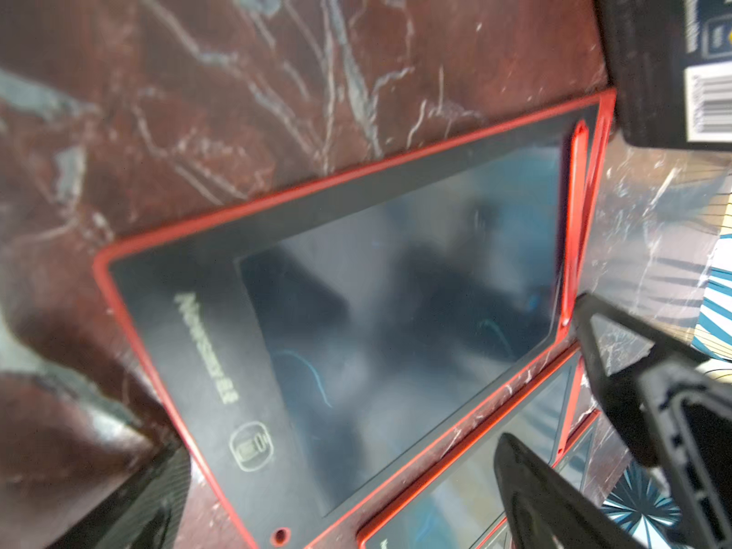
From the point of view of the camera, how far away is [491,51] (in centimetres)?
11.2

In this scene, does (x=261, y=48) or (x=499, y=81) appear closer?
(x=261, y=48)

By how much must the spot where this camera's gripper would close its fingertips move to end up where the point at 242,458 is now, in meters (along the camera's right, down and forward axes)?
(-0.034, 0.008, 0.005)

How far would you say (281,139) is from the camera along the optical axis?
0.080 metres

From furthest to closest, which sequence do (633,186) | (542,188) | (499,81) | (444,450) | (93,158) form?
(633,186), (444,450), (542,188), (499,81), (93,158)

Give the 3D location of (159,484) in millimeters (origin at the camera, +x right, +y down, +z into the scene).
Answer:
(-53, 50, 75)

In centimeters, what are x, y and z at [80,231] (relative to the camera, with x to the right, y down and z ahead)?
(-6.2, -0.9, 6.2)

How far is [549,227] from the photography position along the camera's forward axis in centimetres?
16.8

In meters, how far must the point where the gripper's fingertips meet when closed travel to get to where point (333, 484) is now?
0.052

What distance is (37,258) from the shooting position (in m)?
0.059

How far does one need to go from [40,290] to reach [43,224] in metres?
0.014

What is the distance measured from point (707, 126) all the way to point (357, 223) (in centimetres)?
16.7

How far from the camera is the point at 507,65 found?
11.8 centimetres

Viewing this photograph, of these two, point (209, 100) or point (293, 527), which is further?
point (293, 527)

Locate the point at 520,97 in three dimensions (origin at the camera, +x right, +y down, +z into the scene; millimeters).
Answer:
(61, -67, 128)

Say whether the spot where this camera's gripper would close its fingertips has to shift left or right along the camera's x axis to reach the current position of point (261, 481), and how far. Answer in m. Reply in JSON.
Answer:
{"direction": "left", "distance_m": 0.030}

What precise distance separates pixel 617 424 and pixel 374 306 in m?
0.205

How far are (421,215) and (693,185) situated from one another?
1.078 feet

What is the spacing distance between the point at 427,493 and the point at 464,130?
18.6 cm

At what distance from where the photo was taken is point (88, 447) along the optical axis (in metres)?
0.075

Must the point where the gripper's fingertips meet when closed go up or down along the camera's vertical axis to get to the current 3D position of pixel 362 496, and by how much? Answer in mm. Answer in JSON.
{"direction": "down", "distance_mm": 51}

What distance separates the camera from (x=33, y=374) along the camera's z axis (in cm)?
6.4

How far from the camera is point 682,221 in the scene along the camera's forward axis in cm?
31.0

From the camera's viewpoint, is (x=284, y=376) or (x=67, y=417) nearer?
(x=67, y=417)

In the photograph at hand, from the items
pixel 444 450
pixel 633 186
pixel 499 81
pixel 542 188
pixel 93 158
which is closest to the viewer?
pixel 93 158

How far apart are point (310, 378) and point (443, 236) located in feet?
0.233

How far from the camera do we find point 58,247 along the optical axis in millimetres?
60
